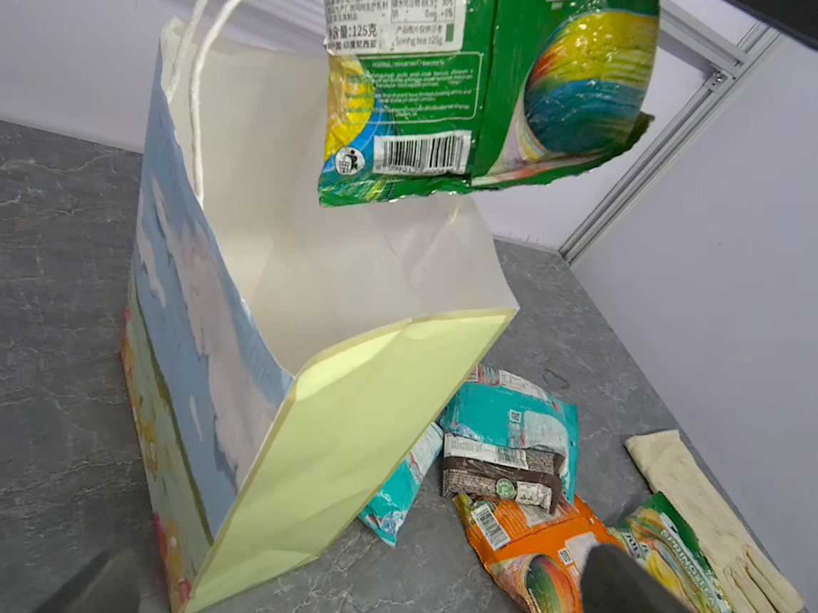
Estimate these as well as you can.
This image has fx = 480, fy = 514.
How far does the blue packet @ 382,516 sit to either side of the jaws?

Right: 2.9 centimeters.

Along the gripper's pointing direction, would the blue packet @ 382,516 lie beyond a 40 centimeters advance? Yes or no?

No.

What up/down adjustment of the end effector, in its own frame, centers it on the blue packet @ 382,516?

Down: 23.5 centimeters.

